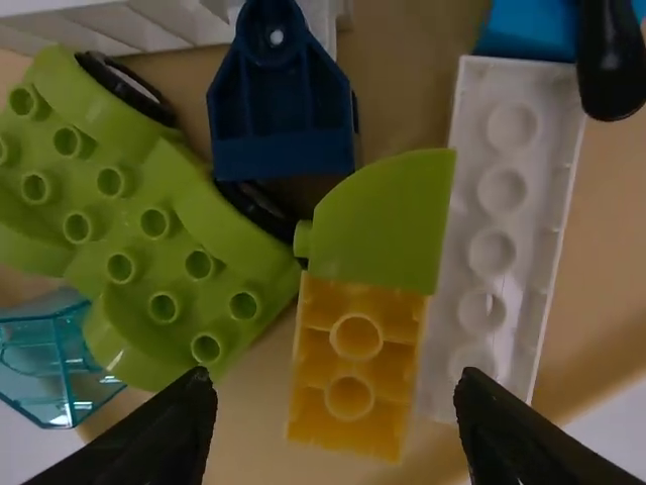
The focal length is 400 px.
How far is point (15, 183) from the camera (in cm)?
10.9
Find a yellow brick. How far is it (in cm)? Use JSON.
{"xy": [348, 429], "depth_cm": 9.8}
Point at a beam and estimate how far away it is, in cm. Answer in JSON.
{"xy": [495, 254], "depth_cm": 10.5}
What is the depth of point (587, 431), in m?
0.121
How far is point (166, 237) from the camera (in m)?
0.101
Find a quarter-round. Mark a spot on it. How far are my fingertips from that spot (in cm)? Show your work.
Where the fingertips would meet: at (333, 389), depth ≈ 9.5 cm
Quarter-round: at (389, 216), depth ≈ 8.7 cm
Ahead = object depth - fingertip depth = 8.7 - 9.5 = -0.8 cm
Right of the fingertips ≈ 1.2 cm
Down from the fingertips ≈ -4.1 cm
Distance = sqrt(ahead^2 + right^2 + down^2) = sqrt((-0.8)^2 + 1.2^2 + (-4.1)^2) = 4.3 cm
